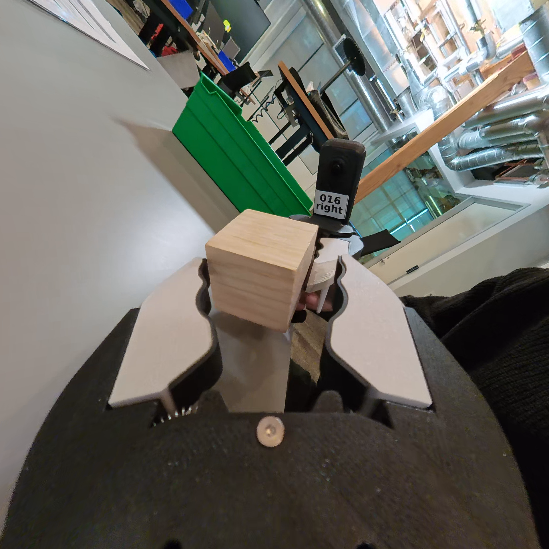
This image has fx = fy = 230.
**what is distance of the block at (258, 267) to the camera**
121mm

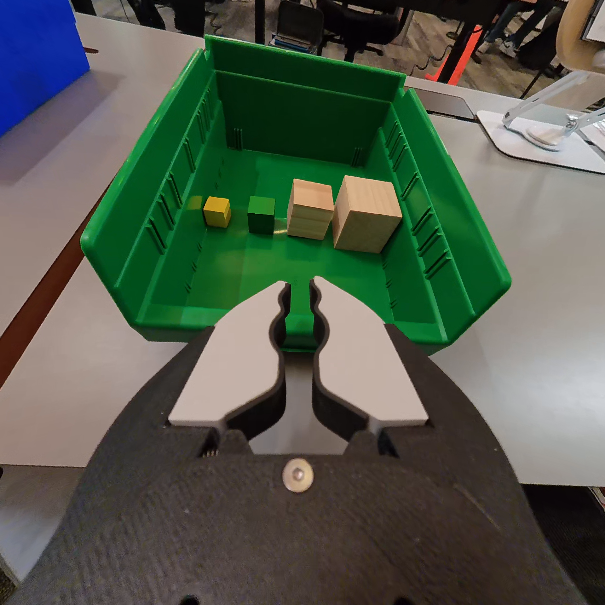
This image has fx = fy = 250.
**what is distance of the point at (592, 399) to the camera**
223mm

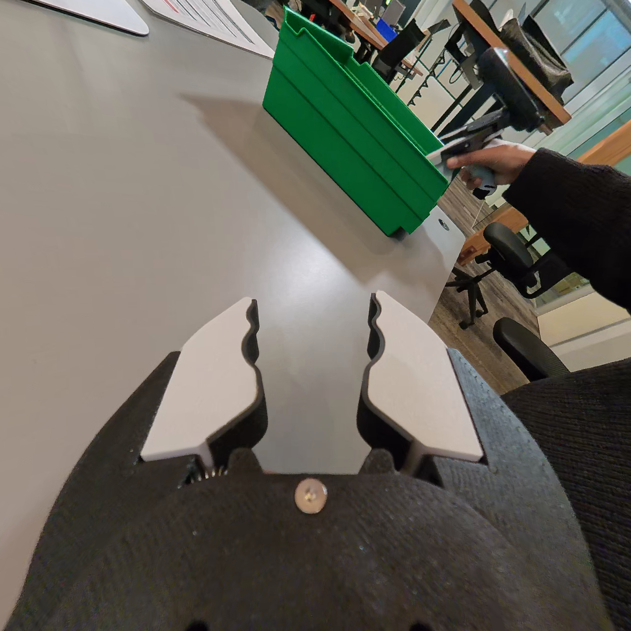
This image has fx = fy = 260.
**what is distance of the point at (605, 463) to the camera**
184mm

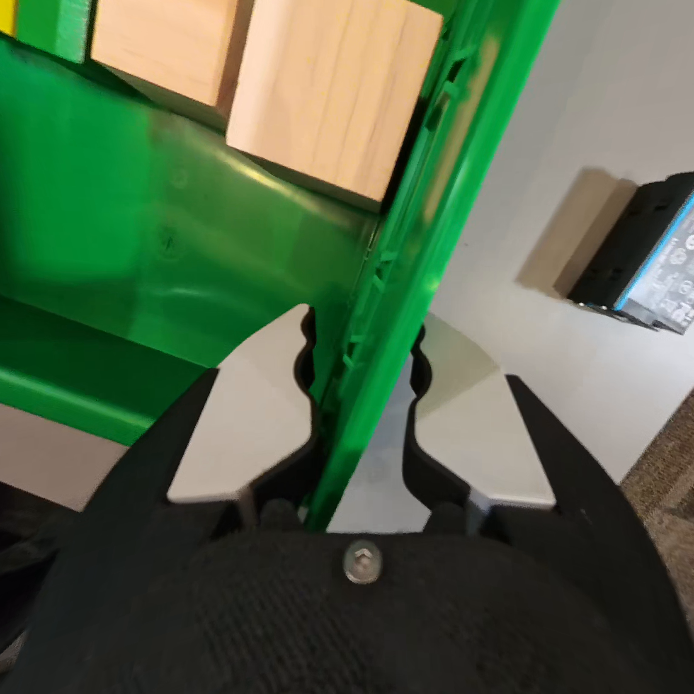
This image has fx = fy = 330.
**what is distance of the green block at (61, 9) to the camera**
114mm

